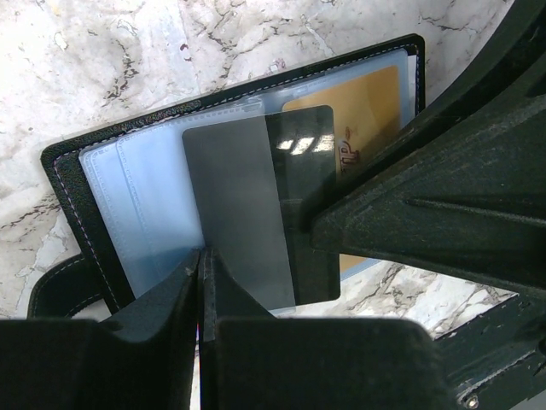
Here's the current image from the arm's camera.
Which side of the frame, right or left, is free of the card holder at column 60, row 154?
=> right
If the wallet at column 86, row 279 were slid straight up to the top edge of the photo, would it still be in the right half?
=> no
